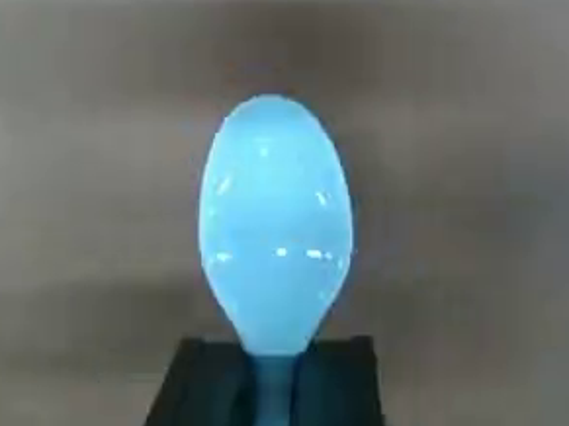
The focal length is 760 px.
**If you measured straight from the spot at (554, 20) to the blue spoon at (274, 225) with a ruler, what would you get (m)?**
approximately 0.097 meters

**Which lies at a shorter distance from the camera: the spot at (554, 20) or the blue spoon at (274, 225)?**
the blue spoon at (274, 225)

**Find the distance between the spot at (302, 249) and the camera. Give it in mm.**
approximately 147 millimeters

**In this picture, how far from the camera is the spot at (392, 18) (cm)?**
approximately 19.0 centimeters

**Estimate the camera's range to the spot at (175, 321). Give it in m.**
approximately 0.220 meters

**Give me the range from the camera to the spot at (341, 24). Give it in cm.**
approximately 19.2 centimeters

